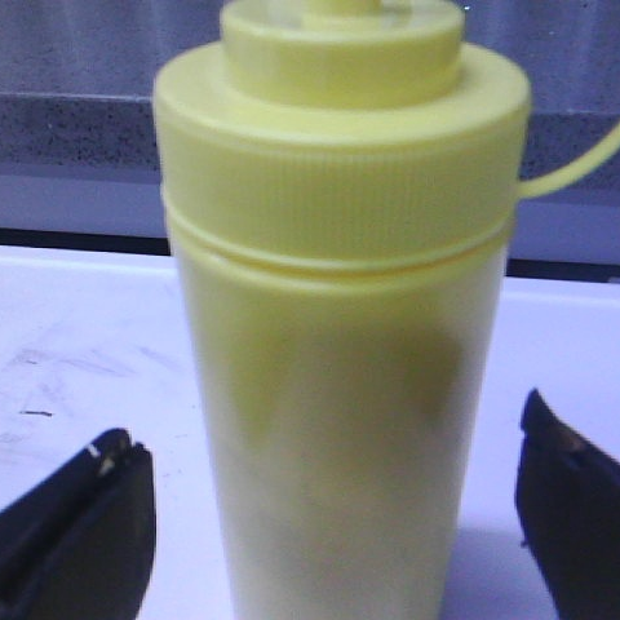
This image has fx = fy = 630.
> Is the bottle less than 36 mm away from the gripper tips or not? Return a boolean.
False
